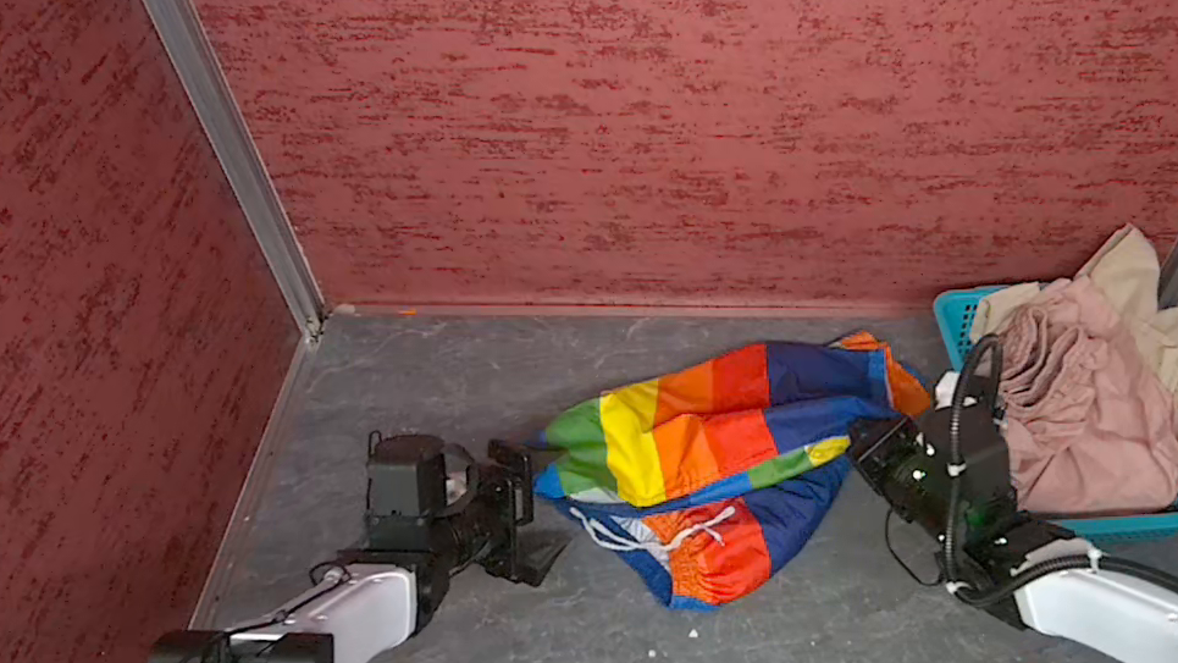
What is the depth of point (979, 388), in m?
0.815
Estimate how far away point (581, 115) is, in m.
1.030
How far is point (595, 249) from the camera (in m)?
1.197
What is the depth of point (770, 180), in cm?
110.6
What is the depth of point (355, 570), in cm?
65.2
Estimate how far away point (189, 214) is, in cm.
98.7
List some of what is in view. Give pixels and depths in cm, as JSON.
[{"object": "beige shorts", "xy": [1127, 271], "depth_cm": 113.2}]
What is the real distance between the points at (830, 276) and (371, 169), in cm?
62.3
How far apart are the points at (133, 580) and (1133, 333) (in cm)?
114.5
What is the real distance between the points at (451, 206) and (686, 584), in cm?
57.6
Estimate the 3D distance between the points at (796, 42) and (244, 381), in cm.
78.8
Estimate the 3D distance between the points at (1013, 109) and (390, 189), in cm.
77.3
